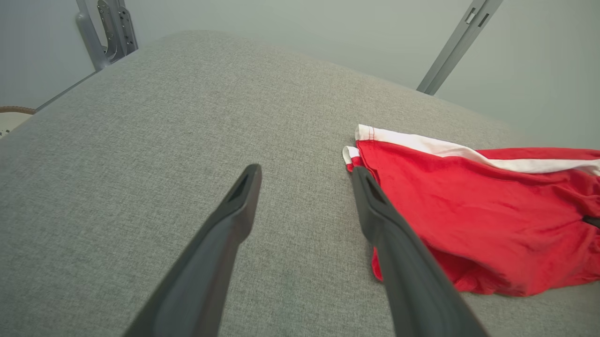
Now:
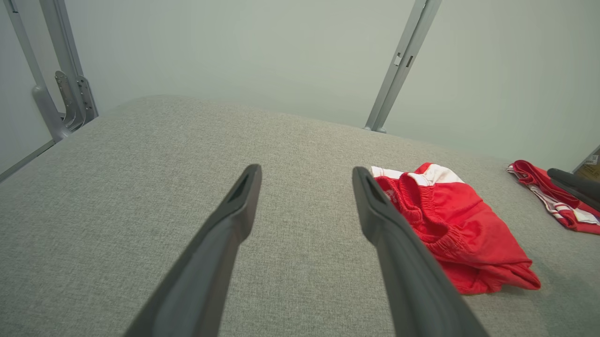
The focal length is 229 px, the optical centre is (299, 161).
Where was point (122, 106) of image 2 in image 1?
[168, 37]
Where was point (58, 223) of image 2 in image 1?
[108, 150]
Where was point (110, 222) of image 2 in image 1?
[162, 154]
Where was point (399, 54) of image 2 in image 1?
[473, 10]
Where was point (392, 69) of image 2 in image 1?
[461, 27]
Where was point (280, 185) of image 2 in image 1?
[337, 140]
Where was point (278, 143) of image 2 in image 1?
[333, 95]
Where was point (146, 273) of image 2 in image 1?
[199, 212]
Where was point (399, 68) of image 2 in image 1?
[469, 26]
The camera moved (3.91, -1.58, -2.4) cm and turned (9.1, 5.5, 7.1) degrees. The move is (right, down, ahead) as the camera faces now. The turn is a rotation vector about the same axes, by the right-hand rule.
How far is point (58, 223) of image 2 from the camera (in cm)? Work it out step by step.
Same point in image 1: (108, 150)
Lens distortion: too large to triangulate
Depth ≈ 18.8 cm
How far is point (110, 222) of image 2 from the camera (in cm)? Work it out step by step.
Same point in image 1: (162, 154)
Lens distortion: too large to triangulate
Depth ≈ 19.9 cm
